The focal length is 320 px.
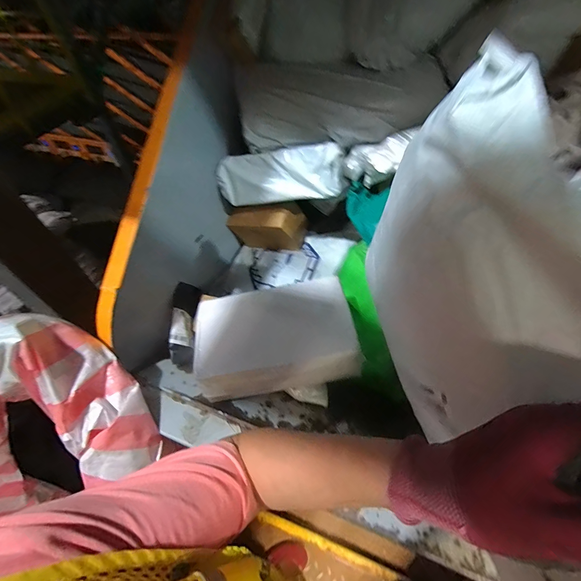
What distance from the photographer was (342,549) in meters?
1.065

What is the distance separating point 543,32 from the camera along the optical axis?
515 millimetres

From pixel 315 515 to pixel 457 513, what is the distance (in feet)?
3.906

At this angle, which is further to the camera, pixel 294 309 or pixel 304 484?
pixel 294 309

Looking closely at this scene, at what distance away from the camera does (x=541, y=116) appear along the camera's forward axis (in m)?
0.190

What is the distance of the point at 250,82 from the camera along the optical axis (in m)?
0.643

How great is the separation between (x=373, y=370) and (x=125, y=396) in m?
0.429

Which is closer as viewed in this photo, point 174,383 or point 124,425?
point 124,425

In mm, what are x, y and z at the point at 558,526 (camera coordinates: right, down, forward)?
(119, 104, 141)

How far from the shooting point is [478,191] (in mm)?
209

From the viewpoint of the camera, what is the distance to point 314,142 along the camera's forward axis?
63.8cm

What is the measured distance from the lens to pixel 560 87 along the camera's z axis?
1.931ft

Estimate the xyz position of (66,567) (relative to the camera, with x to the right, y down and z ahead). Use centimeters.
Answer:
(-11.8, 14.6, 16.8)

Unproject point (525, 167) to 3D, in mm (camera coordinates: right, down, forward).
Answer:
(139, -73, 188)

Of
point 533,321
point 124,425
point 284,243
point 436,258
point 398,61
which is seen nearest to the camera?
point 533,321

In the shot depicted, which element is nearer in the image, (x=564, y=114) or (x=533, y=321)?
(x=533, y=321)

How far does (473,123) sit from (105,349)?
0.583 m

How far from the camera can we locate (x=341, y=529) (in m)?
1.100

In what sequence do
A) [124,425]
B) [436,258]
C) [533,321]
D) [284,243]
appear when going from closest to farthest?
[533,321], [436,258], [124,425], [284,243]

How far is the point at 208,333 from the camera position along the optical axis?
0.564 metres

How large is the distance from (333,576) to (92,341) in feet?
3.533

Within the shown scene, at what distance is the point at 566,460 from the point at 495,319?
3.55 inches

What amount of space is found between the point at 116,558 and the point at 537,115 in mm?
362
